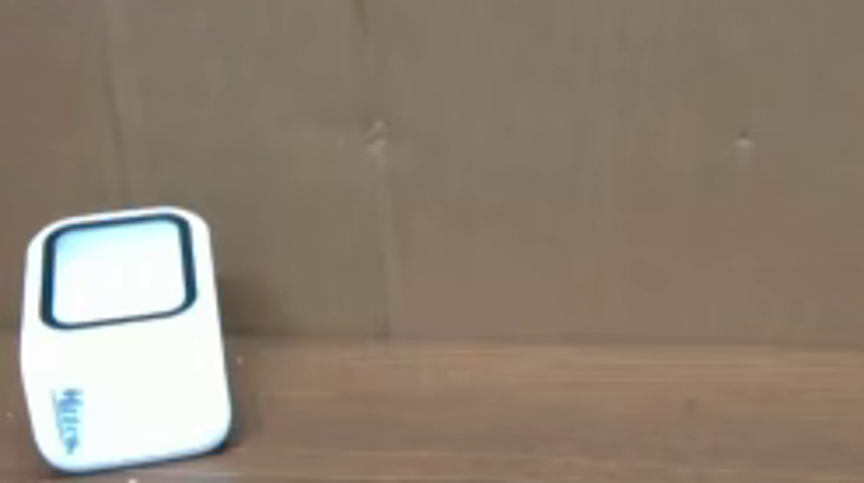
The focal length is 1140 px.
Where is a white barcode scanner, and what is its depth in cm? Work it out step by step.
Position in the image: (127, 386)
Opposite edges: (23, 351), (217, 327)
Size in the image = √((217 − 23)² + (351 − 327)²) = 195 px
Real size ≈ 8.6 cm
Distance = focal length × real size / size in the image = 1140 × 8.6 / 195 = 50.3 cm
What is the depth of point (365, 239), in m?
0.636
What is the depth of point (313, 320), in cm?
66.3
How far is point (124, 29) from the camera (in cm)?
60.8
